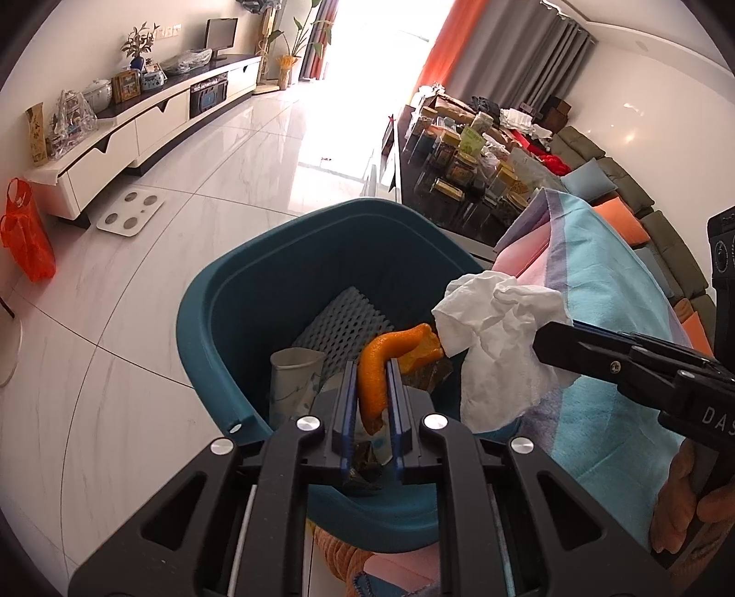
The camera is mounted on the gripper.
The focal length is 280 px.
**Question:** Which is nearest the camera out of point (340, 90) and the orange peel near (373, 376)?
[A] the orange peel near (373, 376)
[B] point (340, 90)
**Answer:** A

**Question:** Which is nearest the camera out of point (571, 154) and the teal bin near (207, 322)?
[A] the teal bin near (207, 322)
[B] point (571, 154)
**Answer:** A

**Question:** Which is nearest the camera out of point (488, 192) and point (404, 64)?
[A] point (488, 192)
[B] point (404, 64)
**Answer:** A

**Question:** Which is nearest the camera out of point (406, 398) and point (465, 189)?
[A] point (406, 398)
[B] point (465, 189)
**Answer:** A

